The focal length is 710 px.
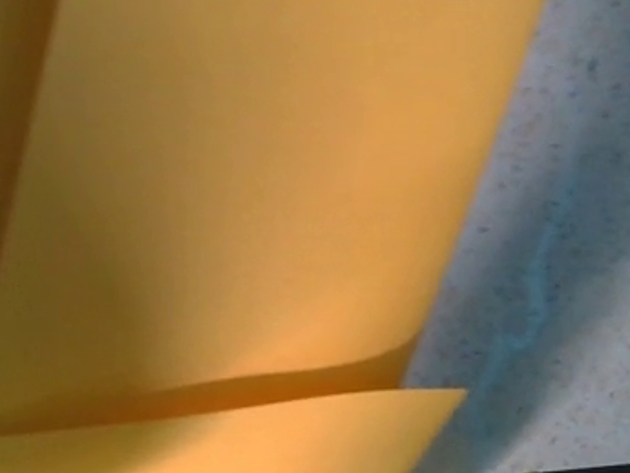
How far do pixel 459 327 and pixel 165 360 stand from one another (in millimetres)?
89

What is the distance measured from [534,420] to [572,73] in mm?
121

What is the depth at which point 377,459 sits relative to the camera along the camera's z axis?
166 millimetres

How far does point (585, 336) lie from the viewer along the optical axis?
0.802 feet

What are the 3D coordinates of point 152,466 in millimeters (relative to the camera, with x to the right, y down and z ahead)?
(-26, 36, 110)

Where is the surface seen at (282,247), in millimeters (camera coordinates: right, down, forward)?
(-5, 2, 115)

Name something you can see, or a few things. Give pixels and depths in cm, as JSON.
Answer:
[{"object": "folded paper", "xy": [263, 97], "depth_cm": 10.1}]

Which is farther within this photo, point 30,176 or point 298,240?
point 298,240

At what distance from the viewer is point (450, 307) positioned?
0.165m

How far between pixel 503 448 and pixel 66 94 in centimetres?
19.0

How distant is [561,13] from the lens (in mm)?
155

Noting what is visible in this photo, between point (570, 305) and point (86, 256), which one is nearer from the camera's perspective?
point (86, 256)

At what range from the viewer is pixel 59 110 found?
0.258 feet

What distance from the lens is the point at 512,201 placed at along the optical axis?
0.555ft

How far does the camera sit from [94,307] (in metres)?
0.091

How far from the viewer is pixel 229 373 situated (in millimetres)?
116

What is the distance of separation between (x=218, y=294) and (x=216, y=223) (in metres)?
0.012

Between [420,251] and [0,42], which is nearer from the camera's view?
[0,42]
